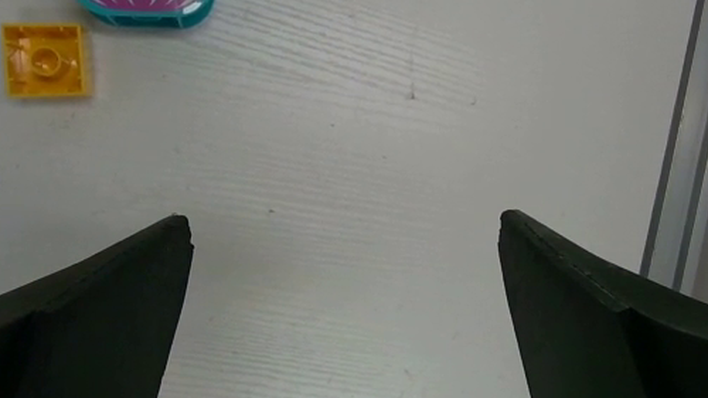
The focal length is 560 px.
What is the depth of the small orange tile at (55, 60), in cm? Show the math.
Real size ~ 3.4 cm
Edges: (4, 60), (87, 60)
Size in the image = 87 - 4 = 83 px
Depth = focal length * real size / size in the image = 560 * 3.4 / 83 = 22.9 cm
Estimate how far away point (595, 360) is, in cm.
8.8
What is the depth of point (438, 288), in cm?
32.3
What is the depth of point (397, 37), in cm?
30.9
